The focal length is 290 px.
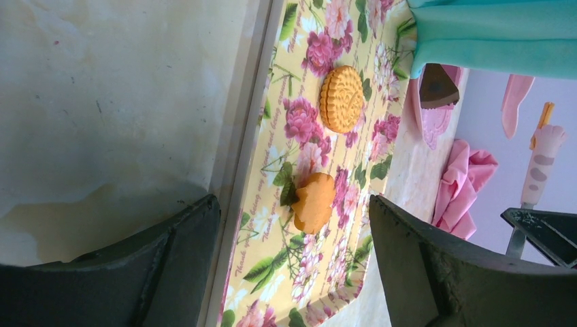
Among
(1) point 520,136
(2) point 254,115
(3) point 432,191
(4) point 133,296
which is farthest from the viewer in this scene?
(1) point 520,136

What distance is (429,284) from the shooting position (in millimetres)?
82

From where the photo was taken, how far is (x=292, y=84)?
180mm

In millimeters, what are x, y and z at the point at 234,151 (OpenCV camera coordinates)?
(-31, -6, 156)

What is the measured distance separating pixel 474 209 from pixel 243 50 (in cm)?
80.4

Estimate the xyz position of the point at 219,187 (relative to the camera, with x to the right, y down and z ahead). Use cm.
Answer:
(-3.8, 1.3, 15.3)

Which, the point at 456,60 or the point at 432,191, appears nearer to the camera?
the point at 456,60

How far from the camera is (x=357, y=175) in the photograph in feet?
0.922

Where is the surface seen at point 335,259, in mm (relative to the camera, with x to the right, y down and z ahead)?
(41, 91, 280)

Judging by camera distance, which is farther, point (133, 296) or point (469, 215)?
point (469, 215)

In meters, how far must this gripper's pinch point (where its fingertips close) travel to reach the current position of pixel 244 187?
0.029

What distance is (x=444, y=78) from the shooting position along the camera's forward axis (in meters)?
0.390

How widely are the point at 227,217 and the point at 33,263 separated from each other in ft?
0.265

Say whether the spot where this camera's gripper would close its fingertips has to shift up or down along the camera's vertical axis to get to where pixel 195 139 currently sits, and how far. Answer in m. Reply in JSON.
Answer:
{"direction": "up", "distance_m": 0.030}

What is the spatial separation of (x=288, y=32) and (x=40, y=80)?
4.76 inches

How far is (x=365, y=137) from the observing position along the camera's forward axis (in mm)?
280

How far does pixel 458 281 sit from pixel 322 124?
0.158 metres

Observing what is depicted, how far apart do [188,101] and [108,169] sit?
43 millimetres

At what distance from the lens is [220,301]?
150mm

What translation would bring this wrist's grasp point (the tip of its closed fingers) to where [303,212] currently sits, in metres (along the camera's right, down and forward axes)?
(0.006, 0.012, 0.040)

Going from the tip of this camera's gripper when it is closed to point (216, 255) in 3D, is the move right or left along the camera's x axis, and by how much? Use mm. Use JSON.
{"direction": "left", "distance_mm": 41}

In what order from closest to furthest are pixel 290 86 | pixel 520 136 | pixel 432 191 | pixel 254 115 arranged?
pixel 254 115
pixel 290 86
pixel 432 191
pixel 520 136

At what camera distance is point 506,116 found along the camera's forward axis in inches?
14.35

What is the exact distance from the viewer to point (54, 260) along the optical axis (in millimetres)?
101

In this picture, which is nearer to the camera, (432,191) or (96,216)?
(96,216)

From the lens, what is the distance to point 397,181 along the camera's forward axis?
1.347 ft

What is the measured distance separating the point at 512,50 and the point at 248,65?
20.3cm
